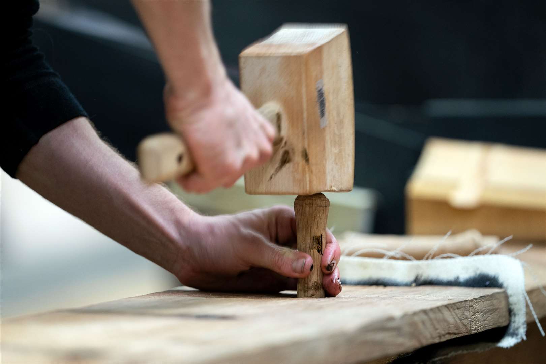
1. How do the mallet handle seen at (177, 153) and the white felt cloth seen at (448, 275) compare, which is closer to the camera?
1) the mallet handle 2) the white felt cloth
1) the mallet handle
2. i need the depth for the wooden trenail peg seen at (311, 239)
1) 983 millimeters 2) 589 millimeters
1) 983 millimeters
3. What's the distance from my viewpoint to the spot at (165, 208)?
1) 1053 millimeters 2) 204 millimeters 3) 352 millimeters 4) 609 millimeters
1) 1053 millimeters
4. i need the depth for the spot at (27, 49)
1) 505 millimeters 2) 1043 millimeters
2) 1043 millimeters
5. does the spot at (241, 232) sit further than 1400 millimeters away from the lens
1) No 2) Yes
1) No
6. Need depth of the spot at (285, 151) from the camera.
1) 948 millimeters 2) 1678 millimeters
1) 948 millimeters
